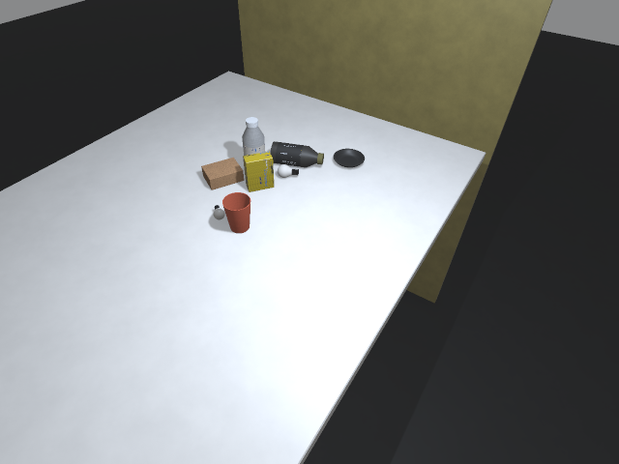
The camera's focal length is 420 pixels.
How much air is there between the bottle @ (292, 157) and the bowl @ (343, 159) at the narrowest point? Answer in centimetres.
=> 2.8
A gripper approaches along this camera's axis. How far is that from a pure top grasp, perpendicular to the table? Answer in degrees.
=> 46
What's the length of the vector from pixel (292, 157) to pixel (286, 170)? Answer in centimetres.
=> 4.6
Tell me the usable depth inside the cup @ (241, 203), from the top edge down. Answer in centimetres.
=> 7.0
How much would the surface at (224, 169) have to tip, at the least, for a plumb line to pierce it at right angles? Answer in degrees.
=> 1
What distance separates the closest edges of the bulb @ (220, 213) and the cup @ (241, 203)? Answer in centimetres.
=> 2.1
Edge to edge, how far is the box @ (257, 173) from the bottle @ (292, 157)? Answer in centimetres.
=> 5.6
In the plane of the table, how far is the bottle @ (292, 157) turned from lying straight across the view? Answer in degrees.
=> 12
